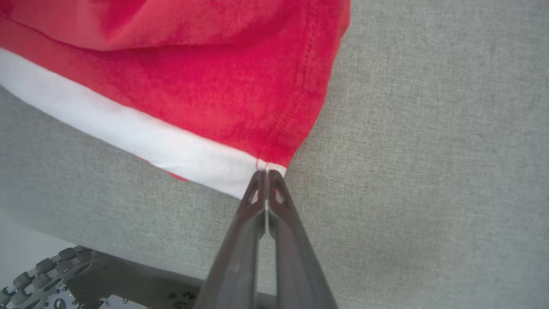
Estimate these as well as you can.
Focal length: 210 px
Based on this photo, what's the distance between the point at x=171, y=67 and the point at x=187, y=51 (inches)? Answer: 0.5 inches
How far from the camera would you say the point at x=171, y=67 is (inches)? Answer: 4.6 inches
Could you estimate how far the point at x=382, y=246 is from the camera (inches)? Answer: 4.6 inches
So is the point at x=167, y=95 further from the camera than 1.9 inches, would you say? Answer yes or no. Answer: yes
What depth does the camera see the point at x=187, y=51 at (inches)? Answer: 4.4 inches
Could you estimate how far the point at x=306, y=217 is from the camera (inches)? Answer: 4.7 inches
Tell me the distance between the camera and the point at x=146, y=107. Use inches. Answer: 4.7 inches
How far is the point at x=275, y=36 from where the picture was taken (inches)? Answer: 4.1 inches
